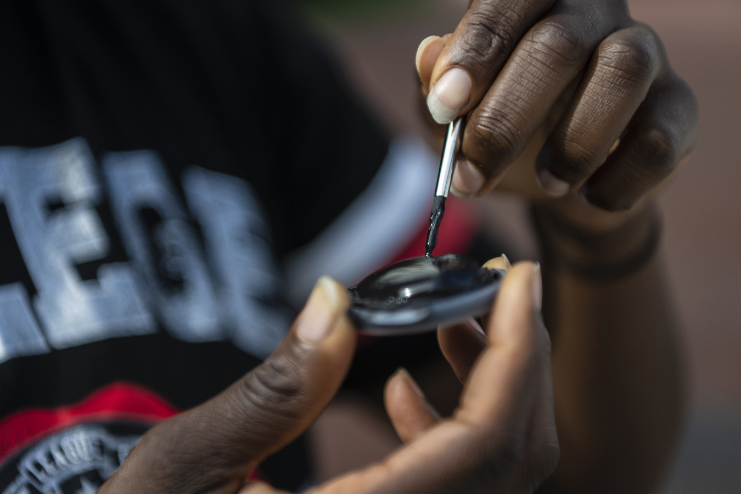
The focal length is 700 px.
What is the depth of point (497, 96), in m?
0.17
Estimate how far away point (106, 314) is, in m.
0.24
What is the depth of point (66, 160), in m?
0.24
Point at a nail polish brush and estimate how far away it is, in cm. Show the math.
Position in the image: (442, 183)
Endpoints: (427, 257), (457, 119)
Apparent span = sqrt((457 - 427)**2 + (257 - 119)**2) = 141 px
Real span ~ 3.6 cm
Distance from the camera = focal length * real span / apparent span = 700 * 3.6 / 141 = 17.9 cm
